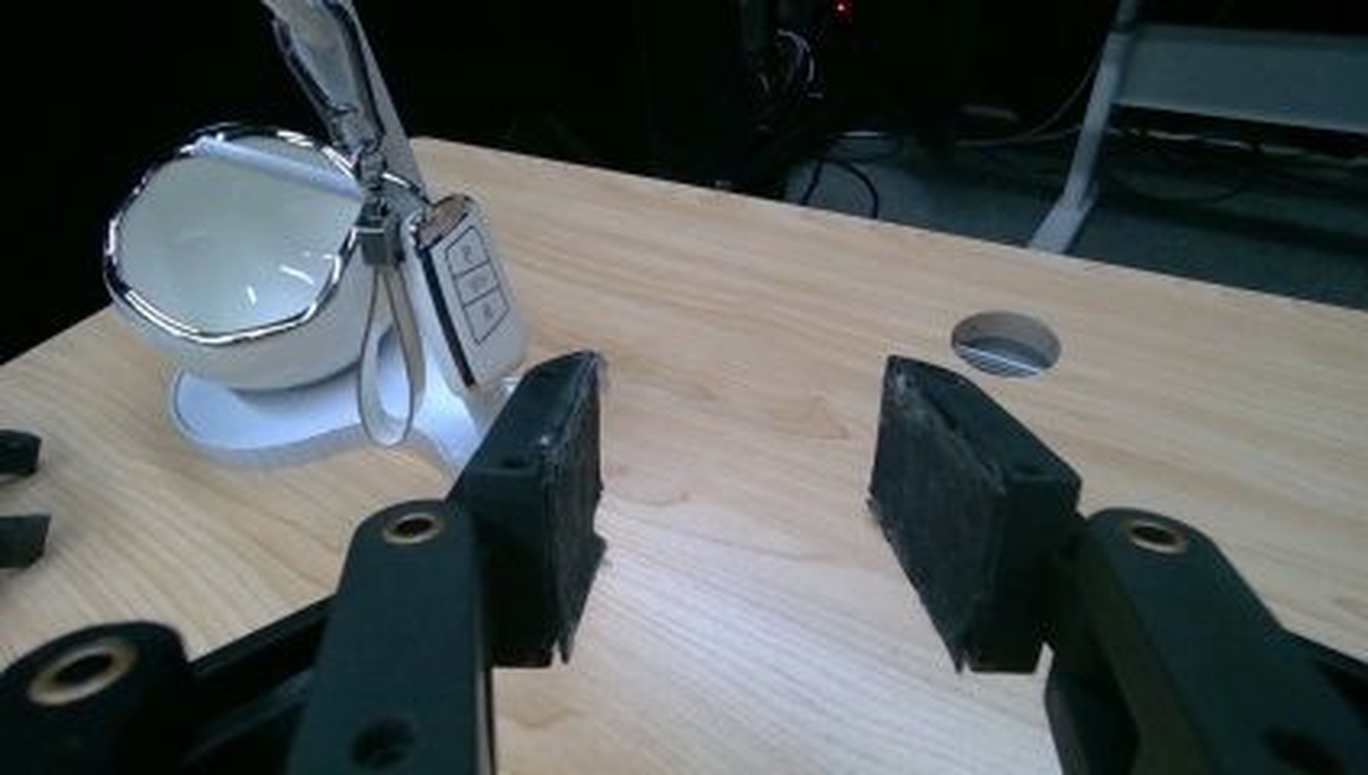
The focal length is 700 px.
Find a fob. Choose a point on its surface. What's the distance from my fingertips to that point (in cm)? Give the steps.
Where the fingertips would meet: pixel (737, 441), depth: about 11.2 cm
Fob: pixel (472, 327), depth: about 24.7 cm
Forward = object depth - fingertip depth = 24.7 - 11.2 = 13.5 cm
Right of the fingertips: about -8.2 cm
Down from the fingertips: about -3.0 cm
Distance = sqrt(forward^2 + right^2 + down^2) = sqrt(13.5^2 + (-8.2)^2 + (-3.0)^2) = 16.1 cm
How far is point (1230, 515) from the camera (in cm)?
25.8
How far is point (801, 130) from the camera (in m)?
1.68
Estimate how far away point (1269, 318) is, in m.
0.33
